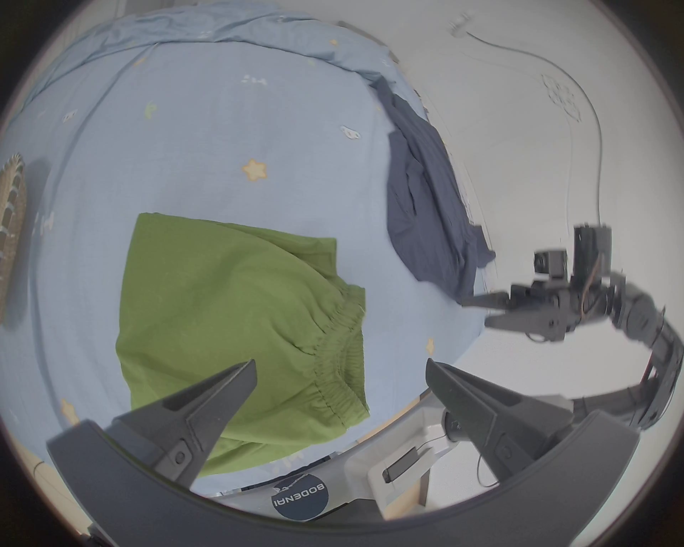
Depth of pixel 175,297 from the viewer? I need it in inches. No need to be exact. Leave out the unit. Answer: 5
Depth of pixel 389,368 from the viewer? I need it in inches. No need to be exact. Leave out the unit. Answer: 11
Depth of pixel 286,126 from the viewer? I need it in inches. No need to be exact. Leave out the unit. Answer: 10
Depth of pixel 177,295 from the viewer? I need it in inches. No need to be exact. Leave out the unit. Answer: 5
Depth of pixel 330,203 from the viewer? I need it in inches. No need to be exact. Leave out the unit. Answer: 11
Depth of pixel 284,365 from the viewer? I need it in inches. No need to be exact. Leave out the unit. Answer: 7
